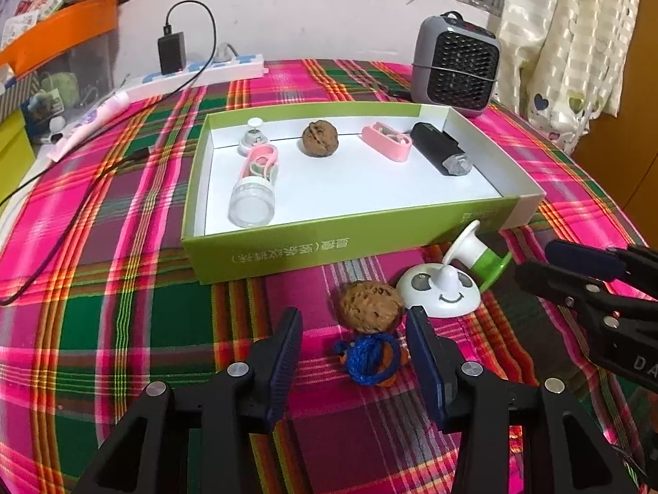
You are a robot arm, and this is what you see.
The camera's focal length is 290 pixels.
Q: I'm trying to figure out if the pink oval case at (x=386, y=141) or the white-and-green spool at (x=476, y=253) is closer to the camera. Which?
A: The white-and-green spool
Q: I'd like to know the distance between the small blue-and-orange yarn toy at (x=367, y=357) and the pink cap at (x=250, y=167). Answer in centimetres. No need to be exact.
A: Approx. 14 cm
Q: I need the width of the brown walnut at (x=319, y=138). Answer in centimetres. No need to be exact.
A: Approx. 3 cm
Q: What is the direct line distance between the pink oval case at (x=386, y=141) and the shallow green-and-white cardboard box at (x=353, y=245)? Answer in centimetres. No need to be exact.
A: Approx. 12 cm
